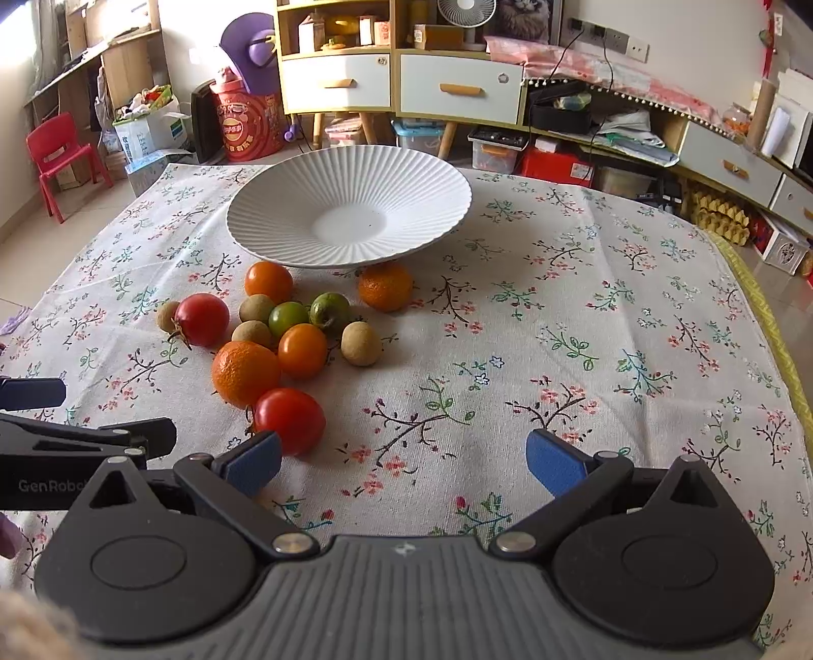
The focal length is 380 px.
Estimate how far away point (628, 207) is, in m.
0.369
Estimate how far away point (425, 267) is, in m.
0.292
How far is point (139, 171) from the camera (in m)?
1.090
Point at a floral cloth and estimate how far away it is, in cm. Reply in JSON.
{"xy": [583, 315], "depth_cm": 25.7}
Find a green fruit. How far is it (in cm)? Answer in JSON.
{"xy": [331, 308], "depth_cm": 23.3}
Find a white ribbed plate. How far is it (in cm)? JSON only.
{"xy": [337, 207], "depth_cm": 34.2}
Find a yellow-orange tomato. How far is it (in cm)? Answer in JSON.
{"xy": [303, 347], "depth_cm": 21.7}
